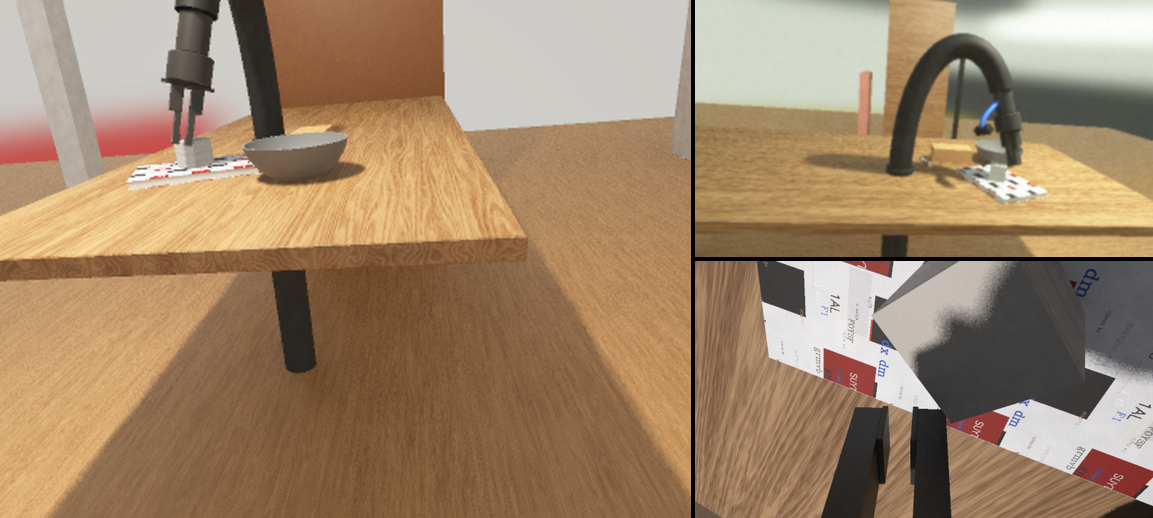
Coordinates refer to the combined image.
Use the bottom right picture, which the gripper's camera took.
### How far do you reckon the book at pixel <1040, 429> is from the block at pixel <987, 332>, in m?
0.096 m

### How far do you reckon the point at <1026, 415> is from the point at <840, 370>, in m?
0.107 m

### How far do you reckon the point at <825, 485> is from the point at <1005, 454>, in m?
0.177 m

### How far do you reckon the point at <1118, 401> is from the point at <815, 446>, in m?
0.222 m

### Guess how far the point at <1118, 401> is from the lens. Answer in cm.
16.3 cm

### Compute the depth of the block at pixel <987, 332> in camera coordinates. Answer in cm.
10.9 cm

